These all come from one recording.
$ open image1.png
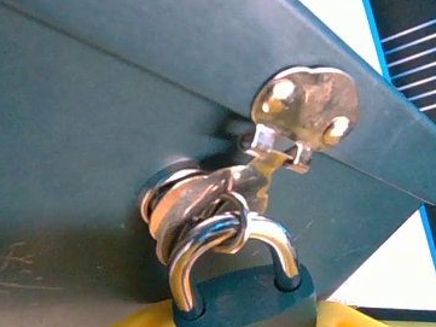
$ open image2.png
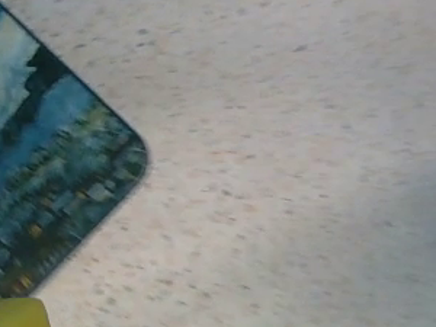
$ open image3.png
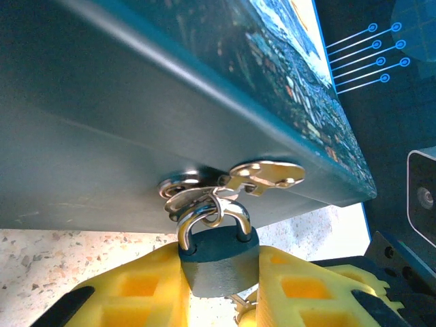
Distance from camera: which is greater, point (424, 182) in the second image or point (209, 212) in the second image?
point (424, 182) in the second image
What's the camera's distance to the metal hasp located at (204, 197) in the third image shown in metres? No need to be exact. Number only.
0.08
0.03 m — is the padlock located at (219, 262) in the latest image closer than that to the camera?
nope
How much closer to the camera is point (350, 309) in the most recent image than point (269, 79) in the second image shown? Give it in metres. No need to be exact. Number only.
0.30
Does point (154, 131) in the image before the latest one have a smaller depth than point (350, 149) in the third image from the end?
nope
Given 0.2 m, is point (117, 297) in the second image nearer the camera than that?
nope
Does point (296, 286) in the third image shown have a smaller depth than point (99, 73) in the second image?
yep
